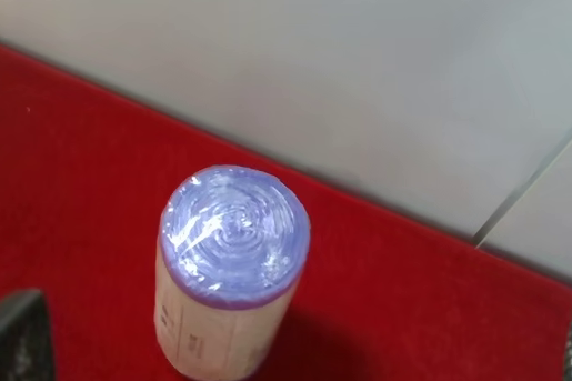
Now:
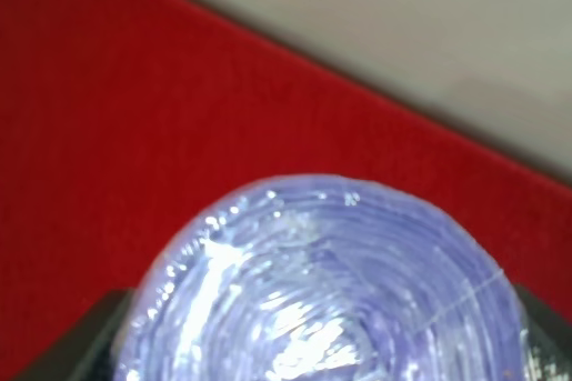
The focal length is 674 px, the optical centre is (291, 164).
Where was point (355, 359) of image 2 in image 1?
[244, 215]
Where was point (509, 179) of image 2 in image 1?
[342, 217]
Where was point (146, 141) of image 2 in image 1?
[142, 199]
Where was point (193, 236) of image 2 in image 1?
[186, 182]
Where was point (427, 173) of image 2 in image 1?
hidden
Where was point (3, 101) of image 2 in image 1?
[64, 180]
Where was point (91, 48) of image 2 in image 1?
[111, 152]
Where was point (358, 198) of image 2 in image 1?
[244, 171]
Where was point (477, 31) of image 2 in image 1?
[317, 138]
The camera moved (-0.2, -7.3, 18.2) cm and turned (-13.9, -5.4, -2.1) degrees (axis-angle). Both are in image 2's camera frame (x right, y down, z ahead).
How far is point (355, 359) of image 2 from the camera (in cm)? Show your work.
Same point in image 1: (244, 215)
Lens distortion: small
Corrected for the turn = (244, 215) rotated by (13.9, 5.4, 2.1) degrees = (309, 50)
Shift in y = 50 − 359 = -309 px
Pixels from centre = 50 − 164 = -114 px
Depth = (focal length × move down − pixels from centre × move ahead) / shift = (674 × (-7.3) − (-114) × 18.2) / (-309) = (-4920.2 − (-2074.8)) / (-309) = -2845.4 / (-309) = 9.2 cm
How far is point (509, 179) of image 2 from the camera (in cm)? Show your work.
Same point in image 1: (342, 217)
Lens distortion: small
Corrected for the turn = (342, 217) rotated by (13.9, 5.4, 2.1) degrees = (409, 55)
Shift in y = 55 − 179 = -124 px
Pixels from centre = 55 − 164 = -109 px
Depth = (focal length × move down − pixels from centre × move ahead) / shift = (674 × (-7.3) − (-109) × 18.2) / (-124) = (-4920.2 − (-1983.8)) / (-124) = -2936.4 / (-124) = 23.7 cm
